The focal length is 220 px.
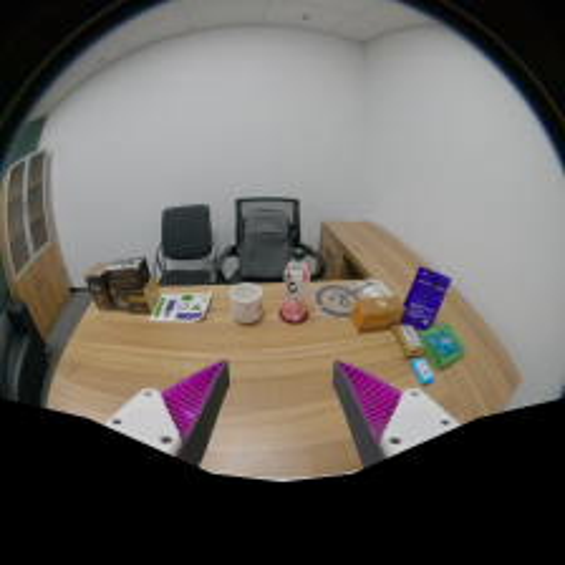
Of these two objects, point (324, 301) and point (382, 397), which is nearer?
point (382, 397)

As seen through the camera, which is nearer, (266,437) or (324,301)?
(266,437)

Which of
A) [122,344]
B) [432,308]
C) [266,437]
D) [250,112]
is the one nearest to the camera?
[266,437]

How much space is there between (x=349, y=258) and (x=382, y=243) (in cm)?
30.6

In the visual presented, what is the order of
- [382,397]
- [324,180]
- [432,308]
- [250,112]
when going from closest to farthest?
[382,397]
[432,308]
[250,112]
[324,180]

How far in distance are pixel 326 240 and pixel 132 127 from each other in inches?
71.75

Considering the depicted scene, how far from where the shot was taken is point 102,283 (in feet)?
1.712

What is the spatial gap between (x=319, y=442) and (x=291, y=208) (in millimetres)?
1336

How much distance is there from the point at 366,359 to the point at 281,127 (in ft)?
5.362

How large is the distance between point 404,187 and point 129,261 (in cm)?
149.8

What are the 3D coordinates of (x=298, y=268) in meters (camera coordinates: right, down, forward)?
(0.039, -0.032, 0.542)

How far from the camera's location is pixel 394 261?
40.10 inches

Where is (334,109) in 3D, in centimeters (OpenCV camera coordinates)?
(41.3, -138.3, 132.7)

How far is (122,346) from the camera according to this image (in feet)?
1.576

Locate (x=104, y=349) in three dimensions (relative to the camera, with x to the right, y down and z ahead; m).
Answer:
(-0.521, 0.198, 0.456)

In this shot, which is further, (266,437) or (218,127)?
(218,127)

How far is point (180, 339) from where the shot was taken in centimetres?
54.2

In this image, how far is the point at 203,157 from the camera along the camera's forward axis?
4.609 feet

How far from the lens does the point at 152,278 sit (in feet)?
2.016

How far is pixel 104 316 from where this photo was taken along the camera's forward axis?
563 millimetres

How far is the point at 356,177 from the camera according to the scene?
1.677 meters

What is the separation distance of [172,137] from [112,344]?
1.540 m

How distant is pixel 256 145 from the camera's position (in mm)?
1429
